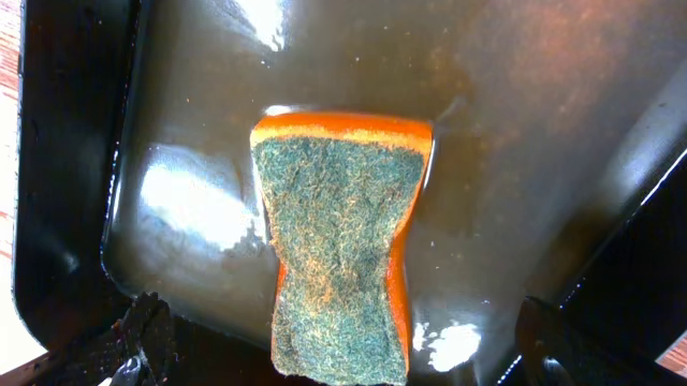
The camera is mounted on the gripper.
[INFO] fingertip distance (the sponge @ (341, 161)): 44 millimetres.
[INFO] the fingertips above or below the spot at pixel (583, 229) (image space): Below.
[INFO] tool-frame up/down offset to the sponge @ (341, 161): Up 35 millimetres.
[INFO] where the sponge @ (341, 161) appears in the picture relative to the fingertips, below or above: Above.
